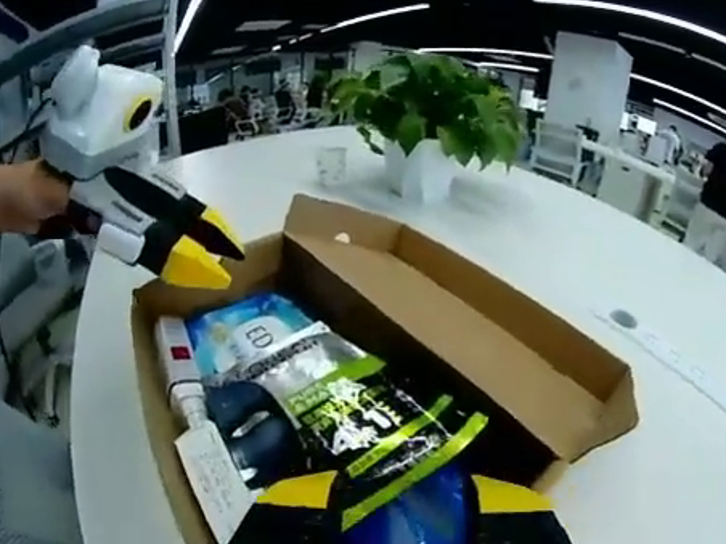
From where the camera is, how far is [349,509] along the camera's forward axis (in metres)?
0.118

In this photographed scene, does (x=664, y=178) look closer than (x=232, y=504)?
No

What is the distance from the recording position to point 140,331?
216 mm

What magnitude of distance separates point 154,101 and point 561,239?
0.606 m

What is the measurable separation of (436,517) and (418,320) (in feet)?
0.419

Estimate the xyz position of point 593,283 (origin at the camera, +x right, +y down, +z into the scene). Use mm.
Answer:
(331, 7, 410)

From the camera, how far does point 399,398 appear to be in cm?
17.7

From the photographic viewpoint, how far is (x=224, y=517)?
117mm

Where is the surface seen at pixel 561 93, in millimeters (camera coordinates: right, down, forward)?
(2884, -2875, 4044)

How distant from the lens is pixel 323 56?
557.5cm

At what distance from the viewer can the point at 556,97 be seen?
411.6 centimetres

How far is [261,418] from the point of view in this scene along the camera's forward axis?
17.8 centimetres

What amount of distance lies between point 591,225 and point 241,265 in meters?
0.689

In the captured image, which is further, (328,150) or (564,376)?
(328,150)

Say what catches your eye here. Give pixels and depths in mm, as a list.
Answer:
- white tube (185, 390): 197 mm
- white card (216, 477): 135 mm
- pouch (354, 421): 166 mm
- box (156, 416): 156 mm

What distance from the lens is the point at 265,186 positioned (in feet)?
2.479

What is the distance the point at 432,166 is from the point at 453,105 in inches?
5.24

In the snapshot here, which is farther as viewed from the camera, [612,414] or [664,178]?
[664,178]
